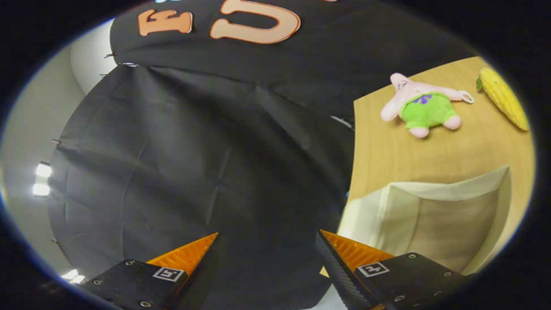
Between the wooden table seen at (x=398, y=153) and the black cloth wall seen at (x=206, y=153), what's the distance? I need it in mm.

Approximately 572 millimetres.

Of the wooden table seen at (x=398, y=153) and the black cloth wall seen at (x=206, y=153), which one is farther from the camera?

The black cloth wall.

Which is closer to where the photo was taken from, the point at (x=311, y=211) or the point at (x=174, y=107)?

The point at (x=174, y=107).

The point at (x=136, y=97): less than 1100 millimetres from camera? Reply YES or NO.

YES.

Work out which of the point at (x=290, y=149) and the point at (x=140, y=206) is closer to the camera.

The point at (x=140, y=206).

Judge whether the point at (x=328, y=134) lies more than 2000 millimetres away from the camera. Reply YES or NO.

NO.

